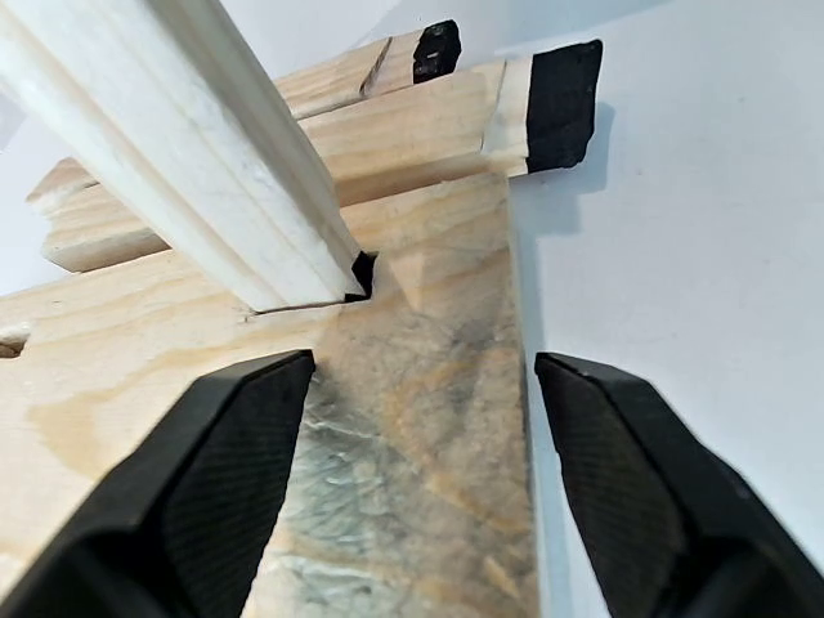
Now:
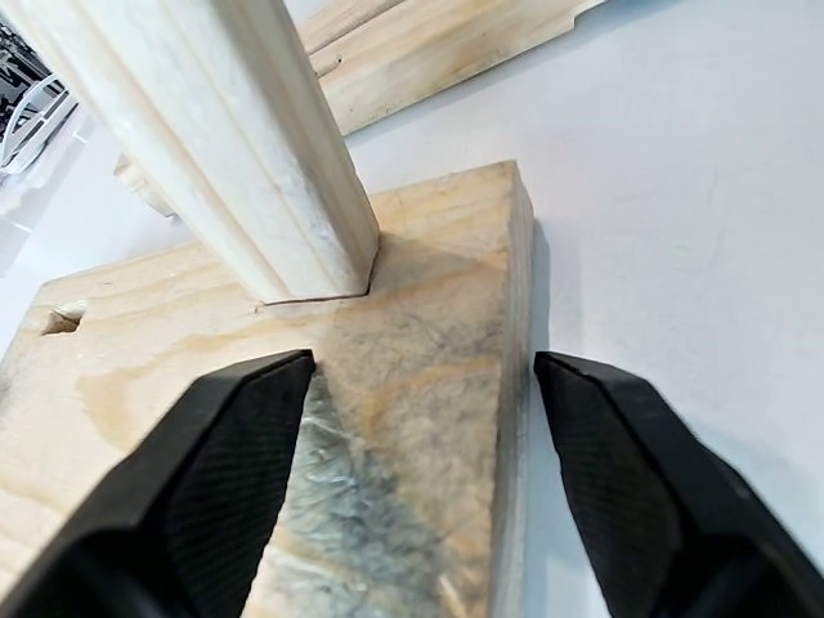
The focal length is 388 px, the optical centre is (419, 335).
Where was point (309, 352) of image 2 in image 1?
on the gripper
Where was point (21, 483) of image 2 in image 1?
out of view
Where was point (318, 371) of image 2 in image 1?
moved
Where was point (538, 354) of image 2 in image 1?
on the gripper
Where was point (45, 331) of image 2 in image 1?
out of view
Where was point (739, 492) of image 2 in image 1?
on the gripper
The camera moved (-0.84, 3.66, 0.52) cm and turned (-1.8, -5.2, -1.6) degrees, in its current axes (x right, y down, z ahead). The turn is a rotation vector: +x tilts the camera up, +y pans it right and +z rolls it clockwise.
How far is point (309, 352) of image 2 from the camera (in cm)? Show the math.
In image 1: it moves with the camera, so can't triangulate
Depth by eye: about 9.6 cm
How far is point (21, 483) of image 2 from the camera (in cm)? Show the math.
In image 1: out of view, so can't triangulate
Depth by eye: about 13.2 cm
